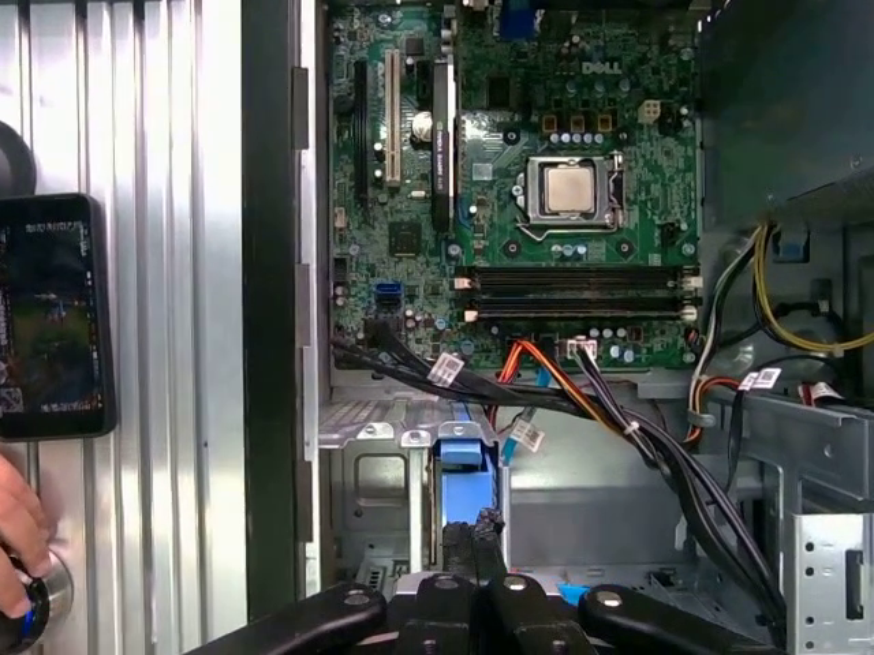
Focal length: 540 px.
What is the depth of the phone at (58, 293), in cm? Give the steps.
True size ≈ 16.6 cm
Edge pixels: (58, 194), (58, 438)
Size in the image = 438 - 194 = 244 px
Depth = focal length * true size / size in the image = 540 * 16.6 / 244 = 36.7 cm
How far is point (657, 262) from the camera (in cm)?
36.1
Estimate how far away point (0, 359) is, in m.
0.363
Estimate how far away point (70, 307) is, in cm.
36.4
